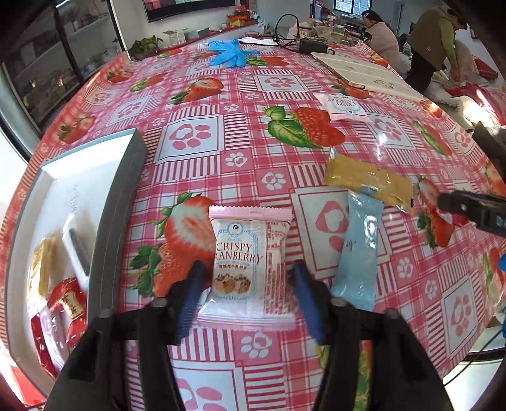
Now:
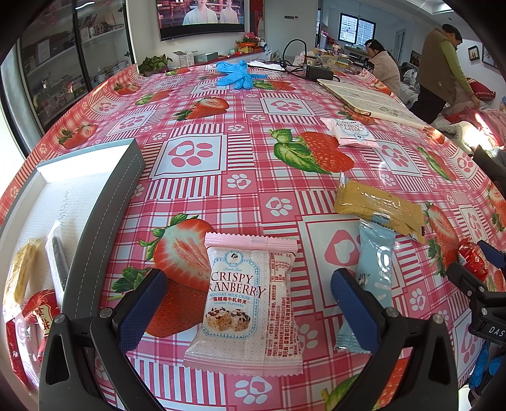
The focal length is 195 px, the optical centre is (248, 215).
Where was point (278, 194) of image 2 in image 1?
[273, 170]
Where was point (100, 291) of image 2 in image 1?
[119, 271]
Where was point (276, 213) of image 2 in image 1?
[271, 187]
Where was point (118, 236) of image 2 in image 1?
[130, 218]
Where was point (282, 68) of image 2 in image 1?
[275, 42]
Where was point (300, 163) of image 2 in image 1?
[293, 139]
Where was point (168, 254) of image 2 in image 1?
[177, 230]
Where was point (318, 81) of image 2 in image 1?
[312, 54]
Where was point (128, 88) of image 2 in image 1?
[121, 75]
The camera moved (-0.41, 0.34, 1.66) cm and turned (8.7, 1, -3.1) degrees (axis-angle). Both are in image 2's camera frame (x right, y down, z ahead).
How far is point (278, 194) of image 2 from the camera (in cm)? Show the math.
Match in image 1: (273, 170)
Lens distortion: small
Without the rotation = (273, 170) rotated by (-8.7, -1, 3.1) degrees = (271, 202)
Disparity in y = 202 − 194 = 8 px, too small to triangulate
Depth by eye ≈ 15.0 cm
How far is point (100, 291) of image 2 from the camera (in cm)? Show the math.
Match in image 1: (119, 271)
Lens distortion: too large to triangulate
Depth by eye ≈ 9.7 cm
